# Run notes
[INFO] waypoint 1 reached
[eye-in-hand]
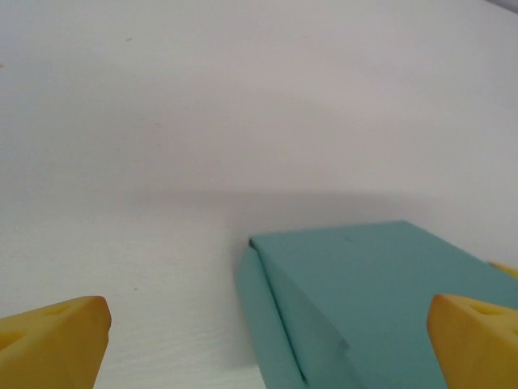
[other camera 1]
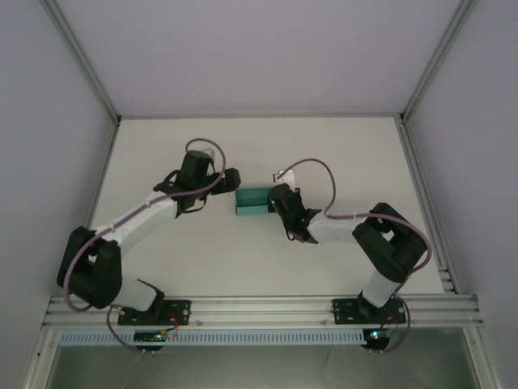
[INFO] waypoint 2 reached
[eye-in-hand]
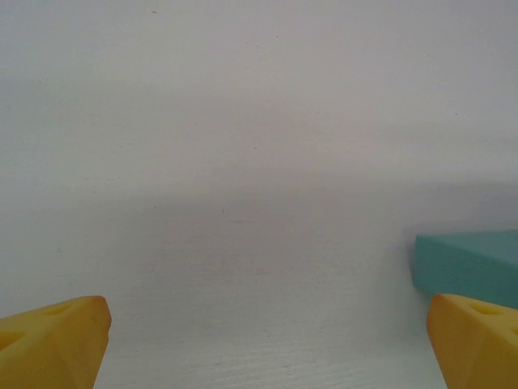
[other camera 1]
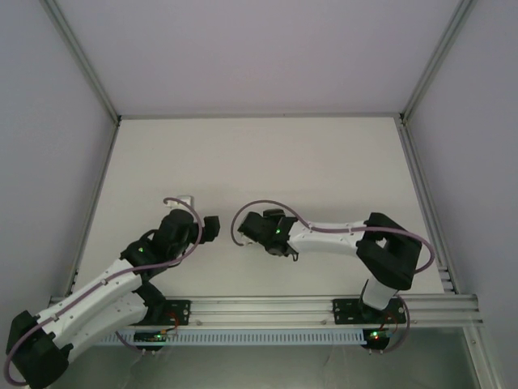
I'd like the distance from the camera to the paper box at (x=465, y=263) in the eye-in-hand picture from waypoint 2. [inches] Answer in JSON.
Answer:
{"answer_in": 7.6}
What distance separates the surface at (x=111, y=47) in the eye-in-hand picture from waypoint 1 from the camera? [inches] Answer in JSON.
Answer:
{"answer_in": 9.1}
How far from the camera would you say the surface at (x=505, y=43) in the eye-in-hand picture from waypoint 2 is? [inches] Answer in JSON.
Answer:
{"answer_in": 16.5}
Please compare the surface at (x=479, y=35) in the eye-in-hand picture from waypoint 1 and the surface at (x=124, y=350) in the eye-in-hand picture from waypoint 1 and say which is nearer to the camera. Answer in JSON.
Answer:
{"answer": "surface at (x=124, y=350) in the eye-in-hand picture from waypoint 1"}
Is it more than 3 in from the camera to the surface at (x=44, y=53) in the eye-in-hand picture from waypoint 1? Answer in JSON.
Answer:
{"answer": true}
